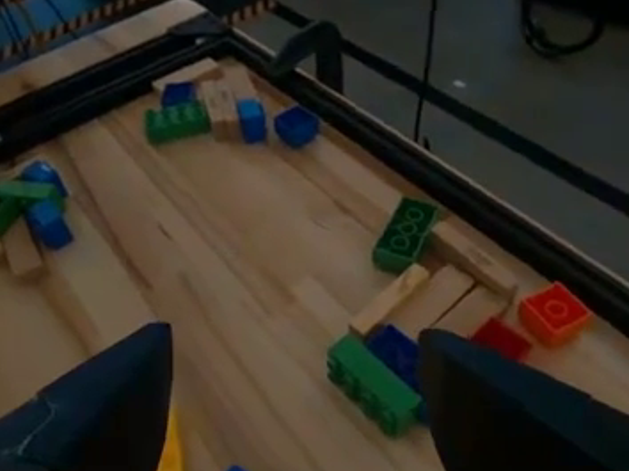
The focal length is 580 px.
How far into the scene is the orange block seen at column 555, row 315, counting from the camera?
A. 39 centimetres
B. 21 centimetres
A
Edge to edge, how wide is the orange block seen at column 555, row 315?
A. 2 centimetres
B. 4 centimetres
B
